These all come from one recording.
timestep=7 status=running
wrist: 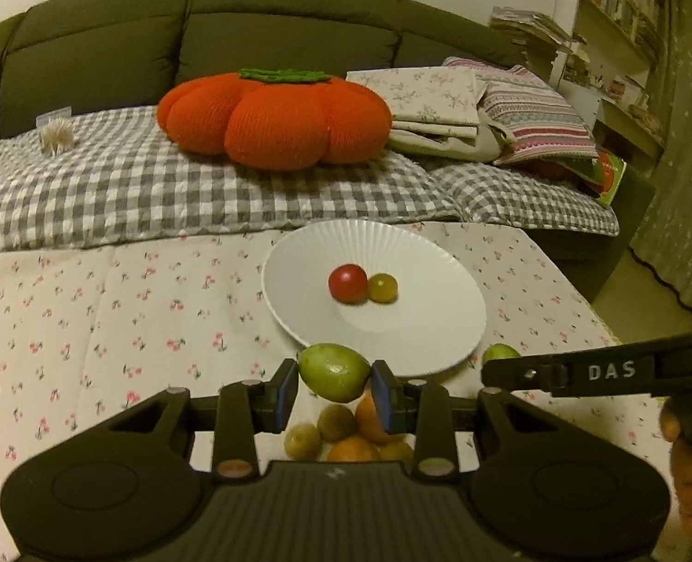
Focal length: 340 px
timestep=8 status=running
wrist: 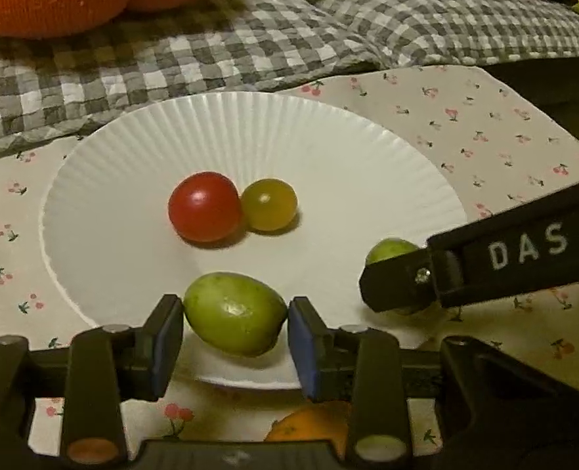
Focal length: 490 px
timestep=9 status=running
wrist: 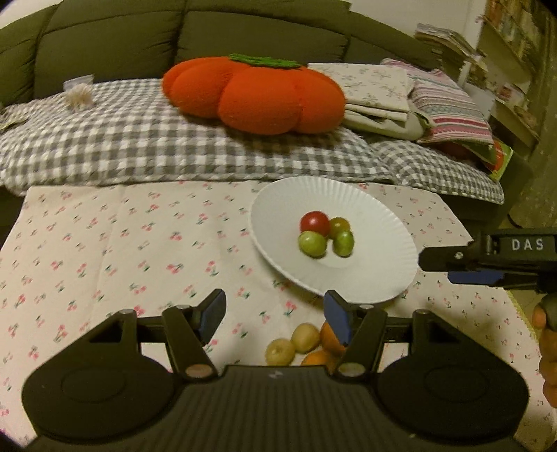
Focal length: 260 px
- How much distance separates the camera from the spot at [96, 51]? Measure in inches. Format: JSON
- {"value_in": 21.1}
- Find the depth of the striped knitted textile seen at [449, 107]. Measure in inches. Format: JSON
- {"value_in": 22.2}
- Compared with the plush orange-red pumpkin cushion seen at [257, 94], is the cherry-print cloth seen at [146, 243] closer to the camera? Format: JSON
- {"value": true}
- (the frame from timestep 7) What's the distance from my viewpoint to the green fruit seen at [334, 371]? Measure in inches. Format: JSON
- {"value_in": 5.7}
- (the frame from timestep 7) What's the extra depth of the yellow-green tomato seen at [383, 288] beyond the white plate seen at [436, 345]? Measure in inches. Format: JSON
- {"value_in": 2.0}
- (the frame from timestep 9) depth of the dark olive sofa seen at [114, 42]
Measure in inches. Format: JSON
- {"value_in": 21.4}
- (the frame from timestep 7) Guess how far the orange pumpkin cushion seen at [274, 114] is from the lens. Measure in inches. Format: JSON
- {"value_in": 14.6}
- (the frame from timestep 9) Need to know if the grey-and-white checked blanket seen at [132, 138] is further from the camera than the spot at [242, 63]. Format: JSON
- {"value": false}
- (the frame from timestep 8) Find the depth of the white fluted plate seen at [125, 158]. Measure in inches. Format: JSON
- {"value_in": 10.4}
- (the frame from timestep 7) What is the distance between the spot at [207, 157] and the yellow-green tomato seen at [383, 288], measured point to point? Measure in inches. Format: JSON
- {"value_in": 11.7}
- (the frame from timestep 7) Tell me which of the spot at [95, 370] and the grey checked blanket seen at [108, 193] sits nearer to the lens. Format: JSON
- {"value": "spot at [95, 370]"}
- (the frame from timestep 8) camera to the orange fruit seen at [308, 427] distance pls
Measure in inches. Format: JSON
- {"value_in": 6.4}
